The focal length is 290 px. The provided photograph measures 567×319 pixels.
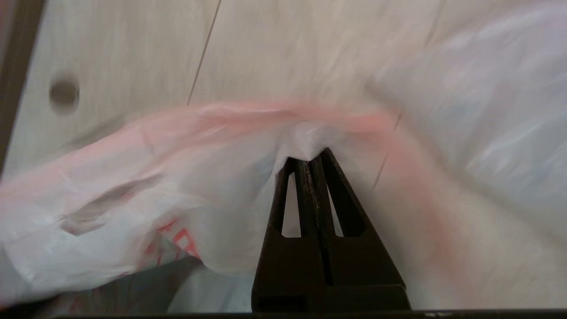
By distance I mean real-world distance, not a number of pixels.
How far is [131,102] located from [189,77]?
10.6cm

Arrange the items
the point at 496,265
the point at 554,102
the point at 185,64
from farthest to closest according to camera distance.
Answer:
1. the point at 185,64
2. the point at 496,265
3. the point at 554,102

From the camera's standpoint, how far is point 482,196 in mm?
357

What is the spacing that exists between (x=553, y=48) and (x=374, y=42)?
7.51 inches

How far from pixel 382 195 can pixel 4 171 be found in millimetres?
644

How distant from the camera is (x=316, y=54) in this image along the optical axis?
0.40 meters

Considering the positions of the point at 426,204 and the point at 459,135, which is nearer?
the point at 459,135

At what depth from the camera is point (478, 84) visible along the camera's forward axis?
28.3 cm

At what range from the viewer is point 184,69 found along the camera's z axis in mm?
440

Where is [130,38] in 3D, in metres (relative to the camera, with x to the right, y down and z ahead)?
(-0.247, -0.196, 0.455)

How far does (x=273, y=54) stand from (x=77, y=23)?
34.2cm

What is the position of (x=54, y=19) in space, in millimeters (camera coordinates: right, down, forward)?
(-388, -238, 477)

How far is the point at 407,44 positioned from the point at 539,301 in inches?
14.62

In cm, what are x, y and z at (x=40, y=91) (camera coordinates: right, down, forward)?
(-41.8, -11.7, 48.3)

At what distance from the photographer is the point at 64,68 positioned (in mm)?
475

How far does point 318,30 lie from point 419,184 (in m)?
0.26

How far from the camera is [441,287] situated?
374mm

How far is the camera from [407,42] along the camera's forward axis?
1.259ft

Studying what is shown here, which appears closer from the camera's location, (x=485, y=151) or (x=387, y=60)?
(x=485, y=151)

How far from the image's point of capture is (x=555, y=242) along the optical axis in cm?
34.5

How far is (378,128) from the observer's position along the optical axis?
0.38 metres

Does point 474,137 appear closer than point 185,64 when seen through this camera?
Yes

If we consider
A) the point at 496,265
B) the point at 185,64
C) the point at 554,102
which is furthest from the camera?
the point at 185,64
